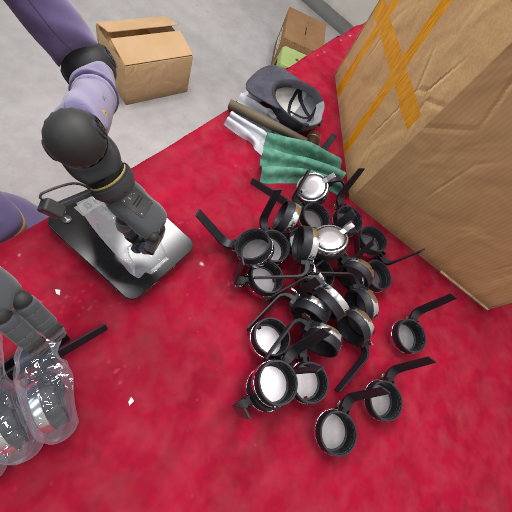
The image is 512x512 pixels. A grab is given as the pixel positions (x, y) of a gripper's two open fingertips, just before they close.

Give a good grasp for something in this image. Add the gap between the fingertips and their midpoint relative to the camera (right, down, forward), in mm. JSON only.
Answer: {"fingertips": [[375, 403], [376, 381]], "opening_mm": 36, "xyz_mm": [209, 238, 580]}

